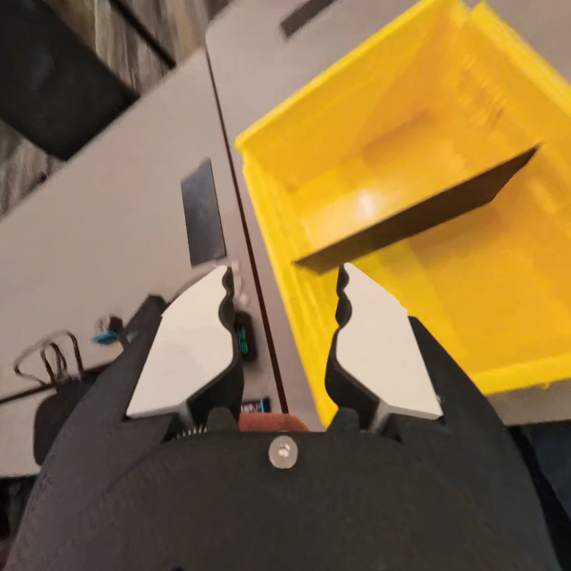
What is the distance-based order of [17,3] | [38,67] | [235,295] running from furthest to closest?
[38,67]
[17,3]
[235,295]

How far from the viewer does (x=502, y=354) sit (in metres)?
0.210

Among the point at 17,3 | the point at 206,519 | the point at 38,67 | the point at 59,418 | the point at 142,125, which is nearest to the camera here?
the point at 206,519

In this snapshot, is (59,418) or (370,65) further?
(59,418)

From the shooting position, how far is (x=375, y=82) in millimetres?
229

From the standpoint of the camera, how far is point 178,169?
1.506ft

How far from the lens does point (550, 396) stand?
19.5cm

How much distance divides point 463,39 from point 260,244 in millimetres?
269

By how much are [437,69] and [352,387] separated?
308 mm

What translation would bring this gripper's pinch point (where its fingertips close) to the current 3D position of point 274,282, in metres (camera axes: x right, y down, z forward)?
(-0.015, 0.006, 0.180)

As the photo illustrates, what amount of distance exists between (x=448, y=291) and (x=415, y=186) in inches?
4.69

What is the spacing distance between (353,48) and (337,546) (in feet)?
1.566

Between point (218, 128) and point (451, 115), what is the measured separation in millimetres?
357

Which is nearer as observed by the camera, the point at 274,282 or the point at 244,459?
the point at 244,459

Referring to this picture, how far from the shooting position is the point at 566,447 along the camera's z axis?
0.806ft

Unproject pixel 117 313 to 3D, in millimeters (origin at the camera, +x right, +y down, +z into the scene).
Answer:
(-326, 55, 466)

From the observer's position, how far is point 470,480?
4.8cm

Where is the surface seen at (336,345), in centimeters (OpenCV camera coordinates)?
(1.7, 1.9, 7.8)

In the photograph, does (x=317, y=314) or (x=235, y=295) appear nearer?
(x=317, y=314)

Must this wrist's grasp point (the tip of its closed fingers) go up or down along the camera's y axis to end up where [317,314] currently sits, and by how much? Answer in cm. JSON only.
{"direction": "down", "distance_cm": 3.9}

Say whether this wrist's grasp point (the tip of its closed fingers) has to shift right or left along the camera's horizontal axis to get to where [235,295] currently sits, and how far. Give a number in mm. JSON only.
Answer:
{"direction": "left", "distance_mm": 74}

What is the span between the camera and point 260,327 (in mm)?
331

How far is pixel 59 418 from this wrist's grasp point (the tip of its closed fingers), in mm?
556

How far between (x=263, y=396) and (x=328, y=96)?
0.343 m

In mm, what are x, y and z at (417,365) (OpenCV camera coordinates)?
(39, 24, 71)

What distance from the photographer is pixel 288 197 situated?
0.323 m

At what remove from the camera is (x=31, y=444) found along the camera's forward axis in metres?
0.515
